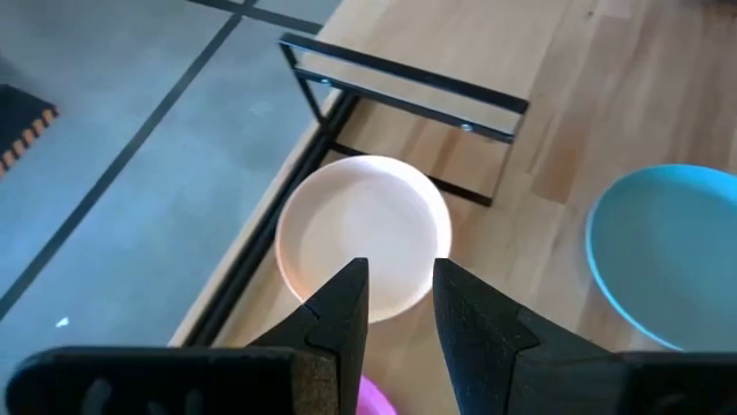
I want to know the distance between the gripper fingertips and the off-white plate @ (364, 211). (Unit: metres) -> 0.319m
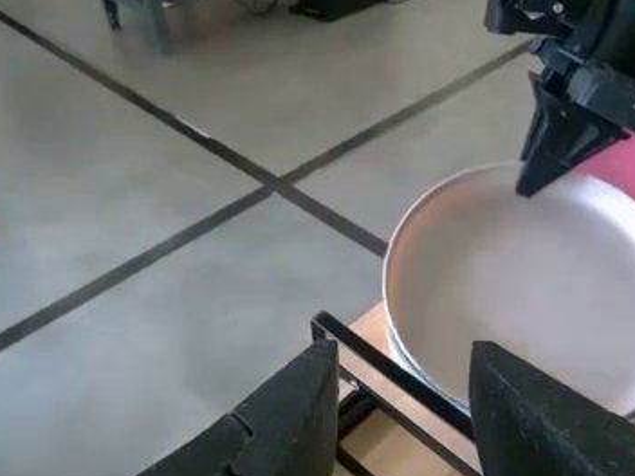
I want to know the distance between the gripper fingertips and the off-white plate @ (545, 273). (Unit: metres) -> 0.321m
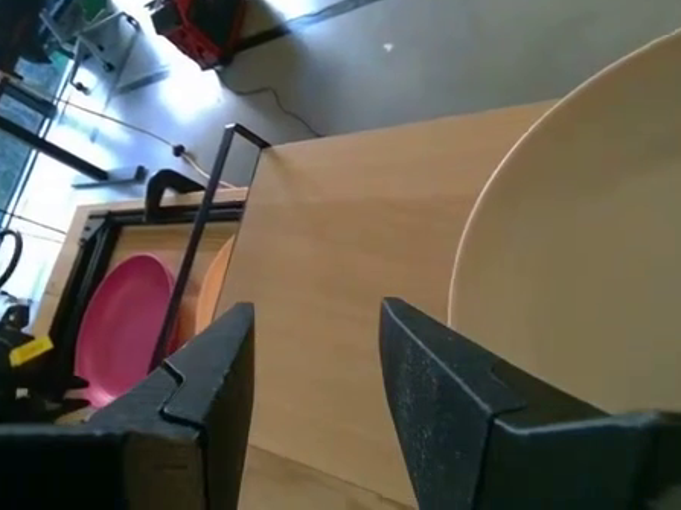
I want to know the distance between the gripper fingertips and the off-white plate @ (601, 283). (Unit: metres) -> 0.143m
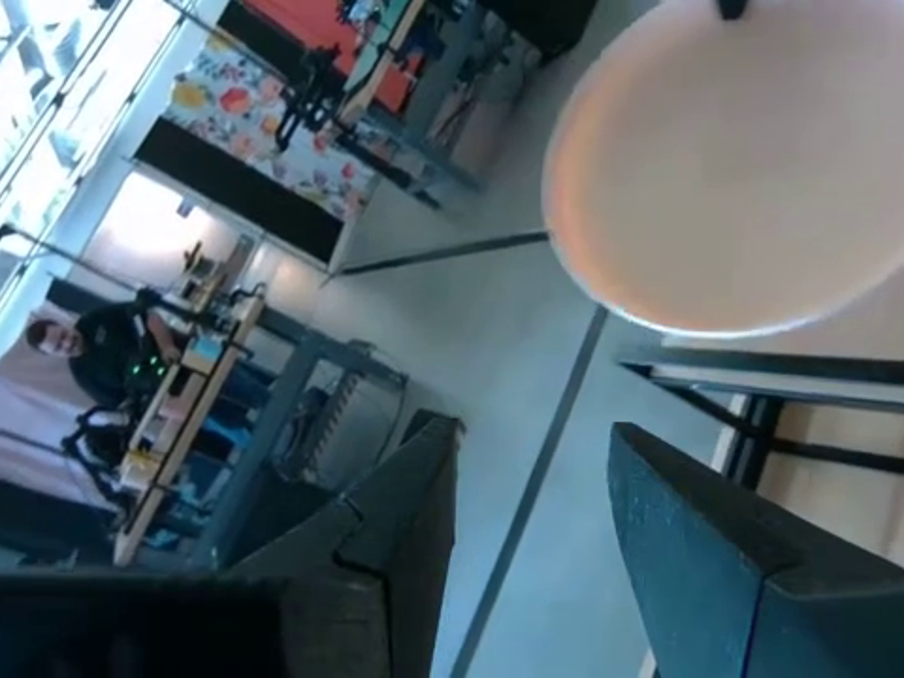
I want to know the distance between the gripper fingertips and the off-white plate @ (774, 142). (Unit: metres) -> 0.232m
